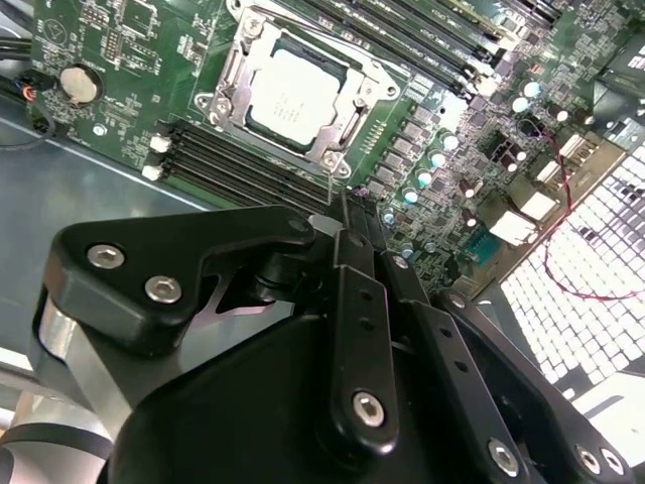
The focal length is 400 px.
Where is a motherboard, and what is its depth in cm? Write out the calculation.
Position in the image: (439, 110)
Edges: (84, 146), (637, 146)
Span in the image = 637 - 84 = 553 px
True span ≈ 31.7 cm
Depth = focal length * true span / span in the image = 400 * 31.7 / 553 = 22.9 cm
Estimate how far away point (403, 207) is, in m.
0.27
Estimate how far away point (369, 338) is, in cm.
7.9
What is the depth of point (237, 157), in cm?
24.9
